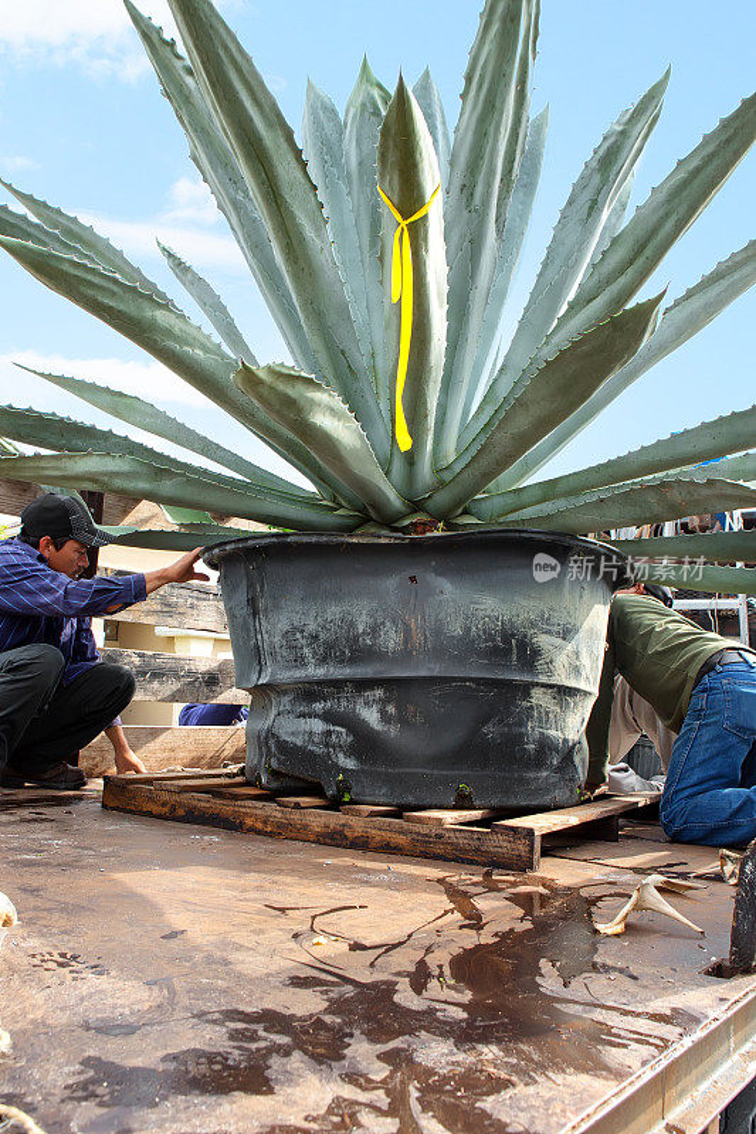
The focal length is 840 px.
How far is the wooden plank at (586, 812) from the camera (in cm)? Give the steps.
Edges: (499, 829), (658, 792)
Physical size ≈ 33.2 cm
Size in the image = √((658 − 499)² + (829 − 792)²) = 163 px
Distance = focal length × physical size / size in the image = 840 × 33.2 / 163 = 171.1 cm
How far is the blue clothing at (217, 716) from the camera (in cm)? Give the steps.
Edges: (179, 714), (248, 714)
Physical size ≈ 32.7 cm
Size in the image = 248 − 179 = 69 px
Distance = focal length × physical size / size in the image = 840 × 32.7 / 69 = 398.1 cm
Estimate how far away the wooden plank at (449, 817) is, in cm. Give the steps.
Edges: (402, 817), (493, 816)
Physical size ≈ 17.2 cm
Size in the image = √((493 − 402)² + (817 − 816)²) = 91 px
Distance = focal length × physical size / size in the image = 840 × 17.2 / 91 = 158.8 cm
